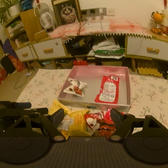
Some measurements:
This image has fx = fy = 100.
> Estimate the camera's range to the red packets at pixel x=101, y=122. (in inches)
That's 10.4in.
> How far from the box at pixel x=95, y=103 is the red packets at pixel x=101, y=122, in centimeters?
Around 6.0cm, point to point.
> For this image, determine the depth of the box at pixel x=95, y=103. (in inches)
Looks like 11.3in.
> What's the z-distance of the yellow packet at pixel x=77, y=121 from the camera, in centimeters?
25.0cm or so.
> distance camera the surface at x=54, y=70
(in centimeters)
53.7cm or so.
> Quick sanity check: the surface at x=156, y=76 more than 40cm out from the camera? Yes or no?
yes
